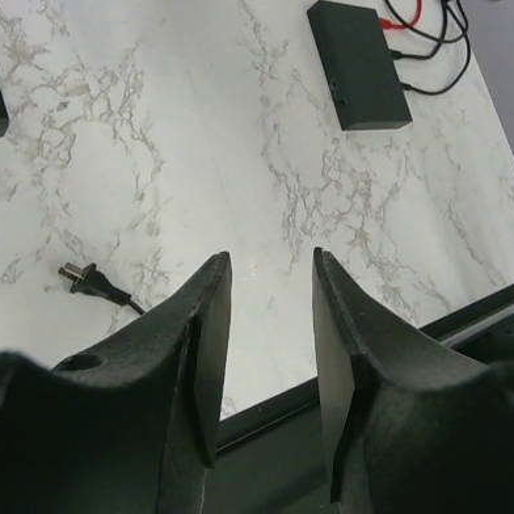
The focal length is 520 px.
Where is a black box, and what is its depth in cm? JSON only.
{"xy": [367, 93], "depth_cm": 60.5}
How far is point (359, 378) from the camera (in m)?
0.072
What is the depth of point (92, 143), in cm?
43.1
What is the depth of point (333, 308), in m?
0.106
